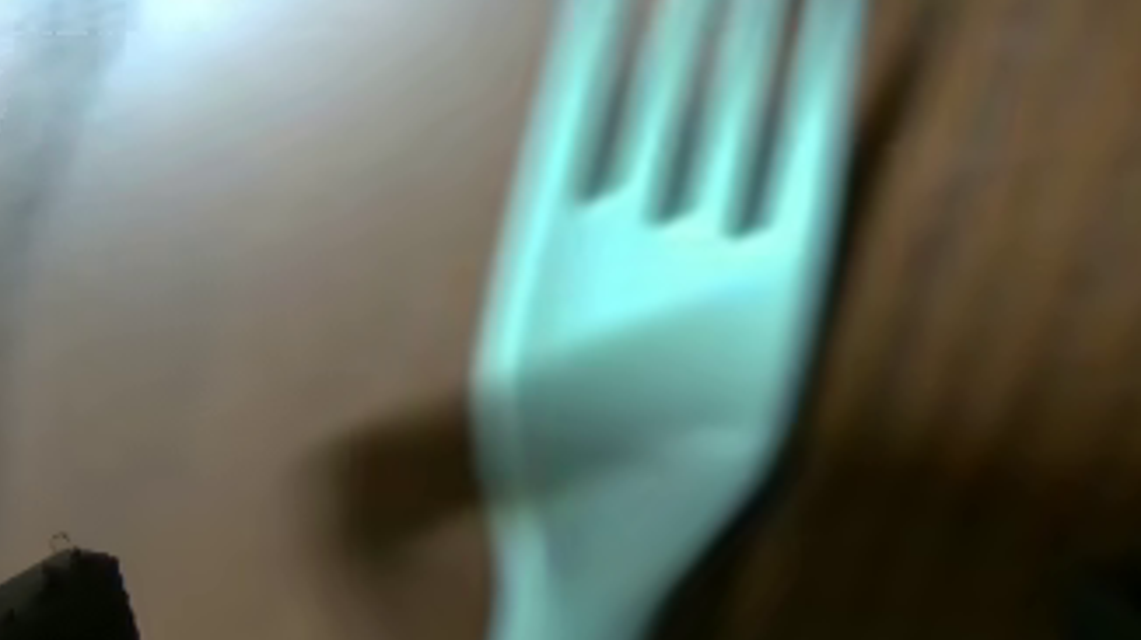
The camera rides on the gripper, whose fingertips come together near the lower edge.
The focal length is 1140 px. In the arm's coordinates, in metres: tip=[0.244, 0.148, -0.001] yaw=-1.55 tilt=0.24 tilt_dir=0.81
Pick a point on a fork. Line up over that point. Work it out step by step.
Fork: pixel (670, 218)
Spot straight below the gripper: (584, 571)
Error right in the image ≈ 0.007 m
Error up in the image ≈ 0.033 m
Image right, in the arm's axes = (cos(yaw), sin(yaw)) = (cos(-1.55), sin(-1.55)) = (0.021, -1.000)
Image up, in the arm's axes = (-sin(yaw), cos(yaw)) = (1.000, 0.021)
Move = error right × image right + error up × image up = 0.007 × (0.021, -1.000) + 0.033 × (1.000, 0.021) = (0.033, -0.006) m
Target = tip + move = (0.244, 0.148) + (0.033, -0.006) = (0.277, 0.142) m
Length of the move = √(0.033² + (-0.006)²) = 0.034 m
Lined up already (within 0.02 m)? 0.034 ≥ 0.02, so no
